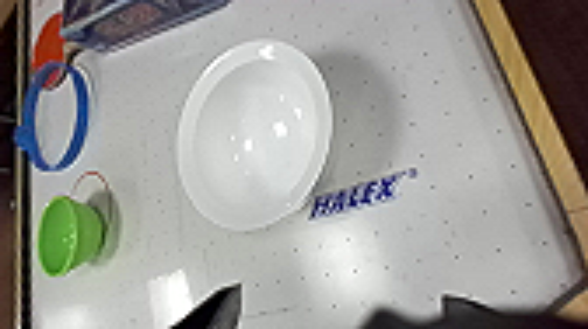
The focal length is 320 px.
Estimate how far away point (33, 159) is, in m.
0.559
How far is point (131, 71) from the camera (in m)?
0.460
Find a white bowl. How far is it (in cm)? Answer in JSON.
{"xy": [257, 131], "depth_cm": 31.3}
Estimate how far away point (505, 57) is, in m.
0.208
